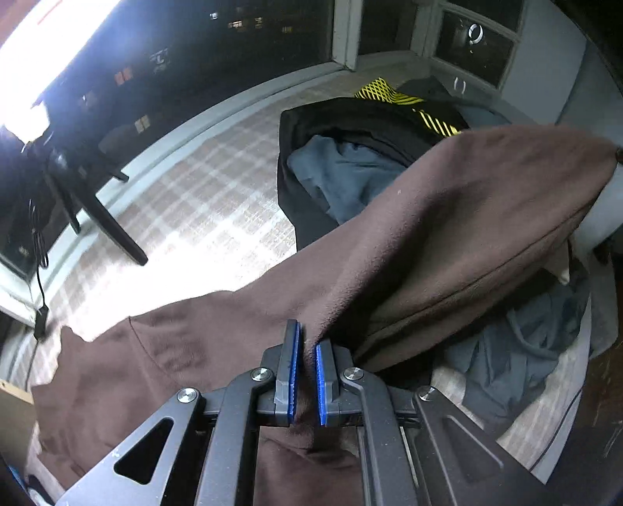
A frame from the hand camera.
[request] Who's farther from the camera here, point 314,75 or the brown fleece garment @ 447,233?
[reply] point 314,75
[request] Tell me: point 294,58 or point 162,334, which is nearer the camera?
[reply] point 162,334
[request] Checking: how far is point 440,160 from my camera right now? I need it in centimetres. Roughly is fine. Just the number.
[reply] 11
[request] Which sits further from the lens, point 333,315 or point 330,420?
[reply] point 333,315
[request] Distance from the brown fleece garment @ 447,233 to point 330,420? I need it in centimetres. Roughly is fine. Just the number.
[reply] 10
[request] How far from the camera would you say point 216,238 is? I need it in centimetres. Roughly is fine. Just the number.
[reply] 23
